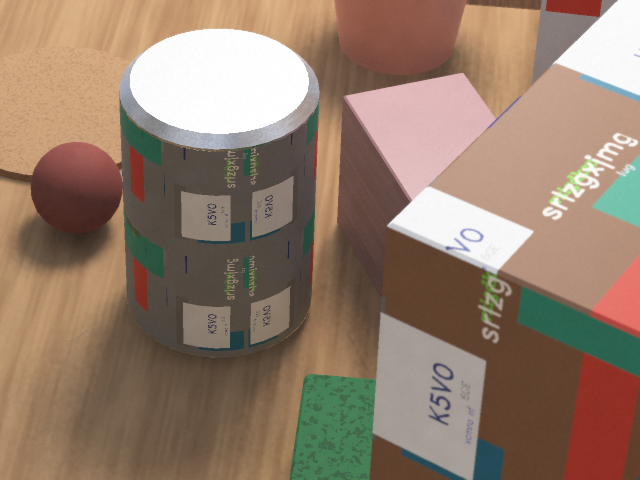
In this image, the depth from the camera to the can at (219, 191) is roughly 29.2 inches.
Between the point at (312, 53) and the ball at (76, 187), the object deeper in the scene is the point at (312, 53).
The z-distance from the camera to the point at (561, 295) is 15.3 inches.
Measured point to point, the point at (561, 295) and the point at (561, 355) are 0.5 inches apart.
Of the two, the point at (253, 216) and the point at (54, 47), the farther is the point at (54, 47).
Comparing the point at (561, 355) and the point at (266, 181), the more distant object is the point at (266, 181).
